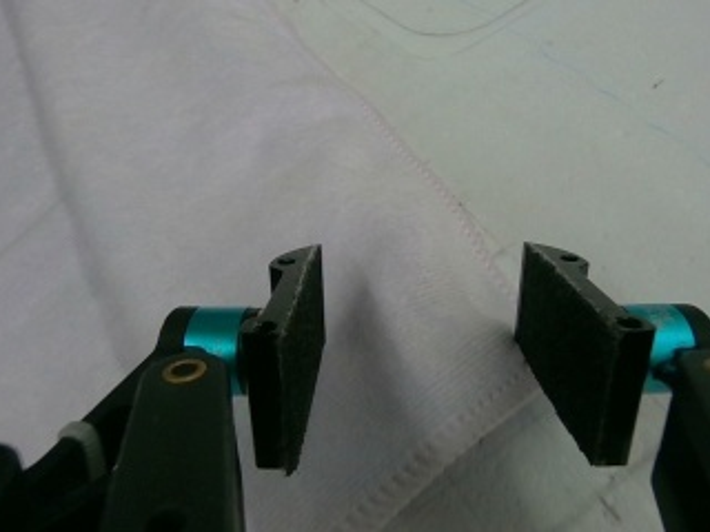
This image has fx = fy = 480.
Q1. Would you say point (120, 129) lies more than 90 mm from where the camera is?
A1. yes

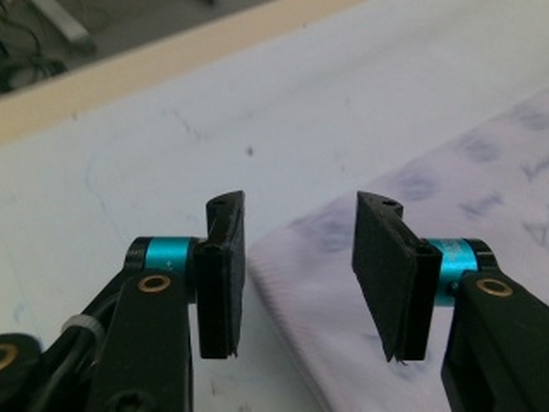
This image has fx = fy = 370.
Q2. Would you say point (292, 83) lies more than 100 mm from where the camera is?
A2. yes

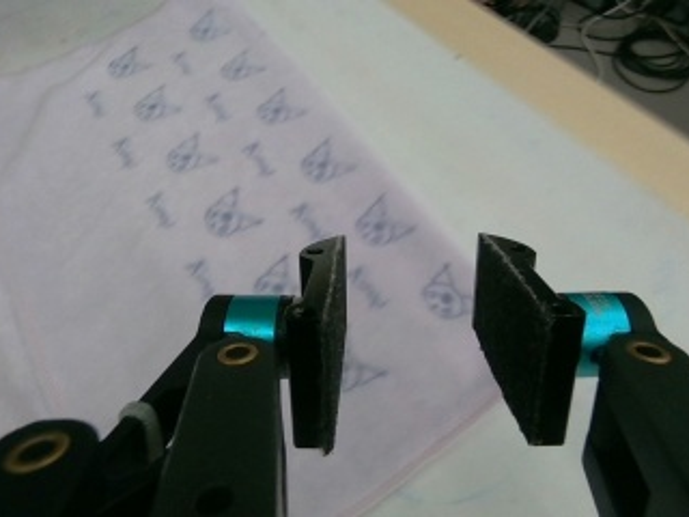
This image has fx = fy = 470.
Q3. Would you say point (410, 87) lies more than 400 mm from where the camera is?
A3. no

